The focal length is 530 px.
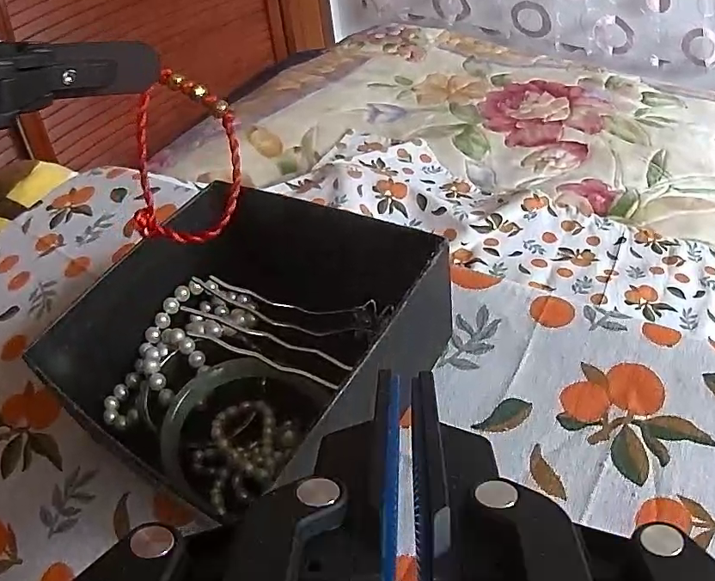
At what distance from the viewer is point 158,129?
102.4cm

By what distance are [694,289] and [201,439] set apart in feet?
1.956

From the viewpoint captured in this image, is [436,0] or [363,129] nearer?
[363,129]

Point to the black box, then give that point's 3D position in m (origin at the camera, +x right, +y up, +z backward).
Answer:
(270, 332), at (-0.040, -0.019, -0.240)

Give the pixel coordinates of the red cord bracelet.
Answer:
(190,159)

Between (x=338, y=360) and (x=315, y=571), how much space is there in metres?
0.154

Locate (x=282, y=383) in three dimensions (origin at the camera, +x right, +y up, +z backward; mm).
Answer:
(-31, -38, -211)

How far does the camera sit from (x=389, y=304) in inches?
8.64

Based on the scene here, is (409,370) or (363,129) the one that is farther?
(363,129)

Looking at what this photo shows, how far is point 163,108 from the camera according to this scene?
3.344 ft

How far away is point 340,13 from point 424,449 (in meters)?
2.379

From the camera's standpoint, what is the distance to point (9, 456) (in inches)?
8.42

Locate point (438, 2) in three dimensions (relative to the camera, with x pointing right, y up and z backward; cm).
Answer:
(30.6, 114.2, -186.5)

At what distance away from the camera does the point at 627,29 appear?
5.051 ft

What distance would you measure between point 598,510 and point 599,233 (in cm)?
58.5

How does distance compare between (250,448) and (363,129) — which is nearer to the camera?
(250,448)

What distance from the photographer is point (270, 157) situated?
2.832ft

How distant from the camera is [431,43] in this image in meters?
1.218

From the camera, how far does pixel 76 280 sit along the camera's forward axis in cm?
30.8
